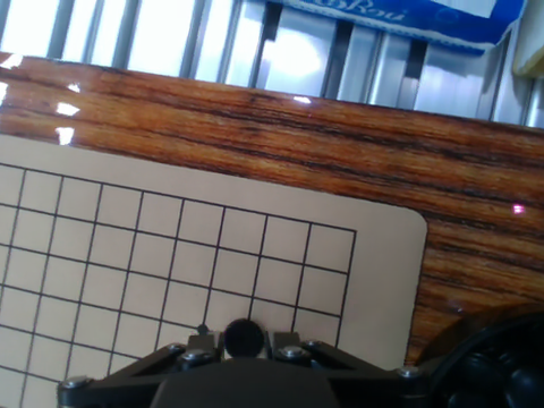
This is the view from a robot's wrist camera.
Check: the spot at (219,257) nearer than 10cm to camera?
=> no
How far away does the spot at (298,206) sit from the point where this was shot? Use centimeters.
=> Somewhere near 27.4cm.
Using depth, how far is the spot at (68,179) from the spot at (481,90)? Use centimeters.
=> Looks like 22.8cm.
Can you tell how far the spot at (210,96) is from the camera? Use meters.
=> Close to 0.281m.
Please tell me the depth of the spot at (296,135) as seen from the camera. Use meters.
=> The depth is 0.275m.
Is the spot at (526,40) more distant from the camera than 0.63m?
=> no
